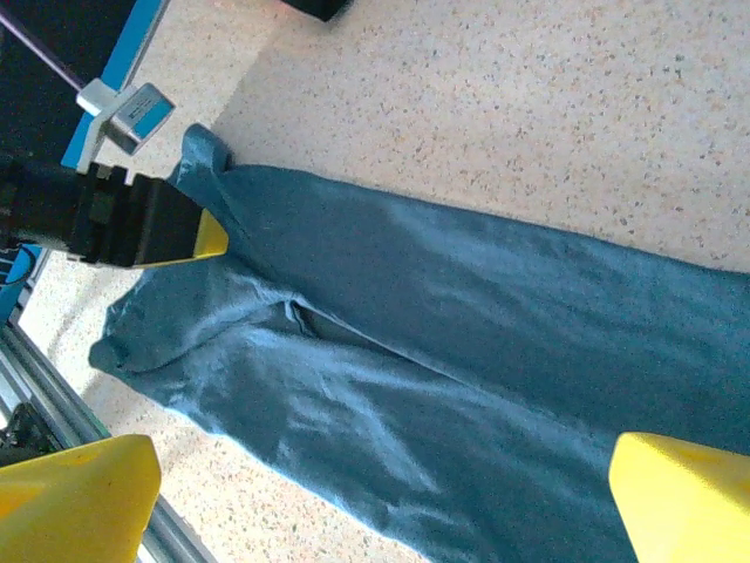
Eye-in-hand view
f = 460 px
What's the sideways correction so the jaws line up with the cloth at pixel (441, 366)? right by 4.0 centimeters
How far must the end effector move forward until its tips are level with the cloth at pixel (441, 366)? 17.7 centimeters
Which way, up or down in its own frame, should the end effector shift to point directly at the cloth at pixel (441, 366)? down
